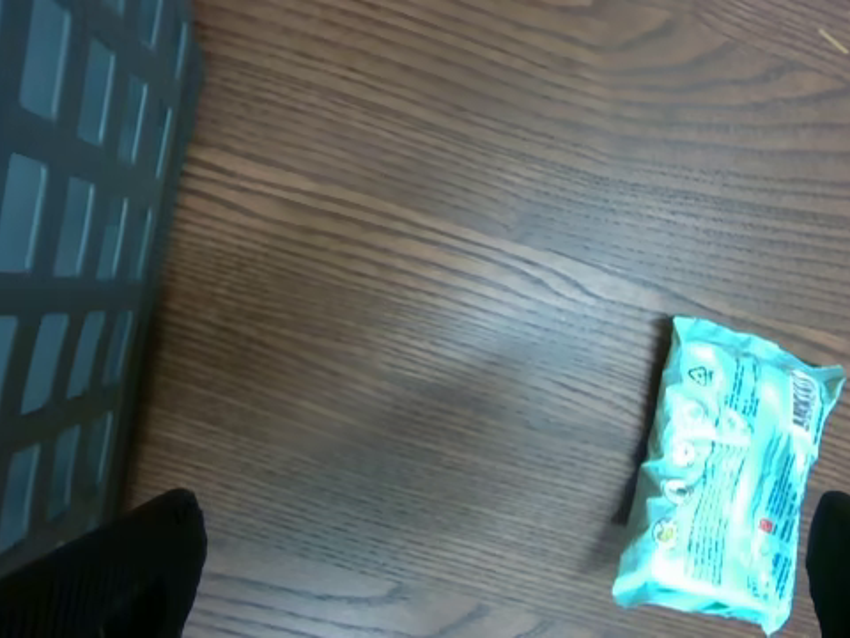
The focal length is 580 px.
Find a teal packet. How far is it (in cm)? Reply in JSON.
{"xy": [746, 401], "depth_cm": 25.0}
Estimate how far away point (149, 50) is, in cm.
19.8
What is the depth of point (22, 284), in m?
0.150
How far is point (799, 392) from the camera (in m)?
0.252
